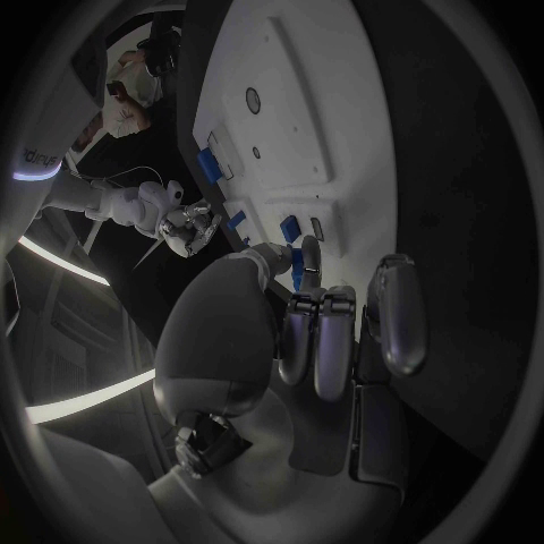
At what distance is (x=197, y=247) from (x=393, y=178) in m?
0.363

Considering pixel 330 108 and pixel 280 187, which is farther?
pixel 280 187

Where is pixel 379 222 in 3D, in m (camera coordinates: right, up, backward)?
(0.087, 0.033, -0.110)

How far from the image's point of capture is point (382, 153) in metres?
0.078

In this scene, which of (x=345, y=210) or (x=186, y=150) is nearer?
(x=345, y=210)

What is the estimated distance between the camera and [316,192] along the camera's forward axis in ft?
0.486

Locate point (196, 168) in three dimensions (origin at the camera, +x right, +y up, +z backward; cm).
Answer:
(-28.9, 30.9, -48.4)

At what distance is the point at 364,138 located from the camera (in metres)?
0.082

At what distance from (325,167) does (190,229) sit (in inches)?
13.25

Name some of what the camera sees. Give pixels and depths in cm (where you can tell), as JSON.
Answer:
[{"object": "board", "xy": [285, 103], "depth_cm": 10.0}, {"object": "small blue peg", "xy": [297, 269]}]

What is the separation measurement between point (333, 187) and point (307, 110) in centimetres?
5.9

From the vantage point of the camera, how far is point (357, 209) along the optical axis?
121 millimetres

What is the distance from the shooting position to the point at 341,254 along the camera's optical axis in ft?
0.527

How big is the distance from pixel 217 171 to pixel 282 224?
0.206 m

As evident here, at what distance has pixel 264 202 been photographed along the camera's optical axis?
0.244 metres

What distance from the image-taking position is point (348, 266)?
173mm

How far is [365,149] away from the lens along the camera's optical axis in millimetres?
86

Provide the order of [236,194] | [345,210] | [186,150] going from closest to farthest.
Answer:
[345,210]
[236,194]
[186,150]
